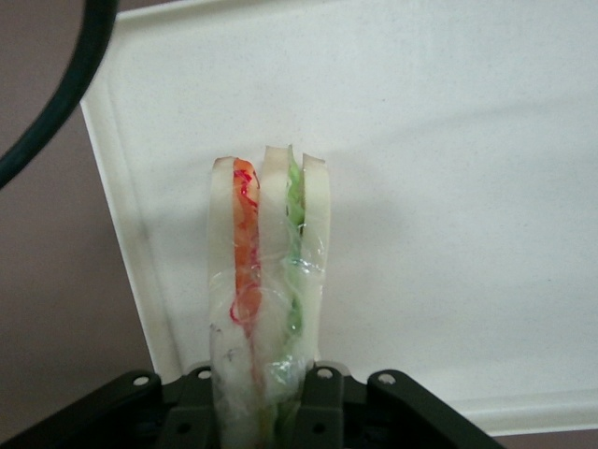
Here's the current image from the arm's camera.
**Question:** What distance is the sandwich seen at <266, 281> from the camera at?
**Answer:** around 13.5 cm

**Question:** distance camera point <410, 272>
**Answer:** around 21.1 cm

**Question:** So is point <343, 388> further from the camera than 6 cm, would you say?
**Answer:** yes

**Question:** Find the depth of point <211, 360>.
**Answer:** around 12.1 cm

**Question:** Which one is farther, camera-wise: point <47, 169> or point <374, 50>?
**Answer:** point <47, 169>

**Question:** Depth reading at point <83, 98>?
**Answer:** around 19.9 cm

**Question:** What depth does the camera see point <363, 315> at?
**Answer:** around 21.9 cm

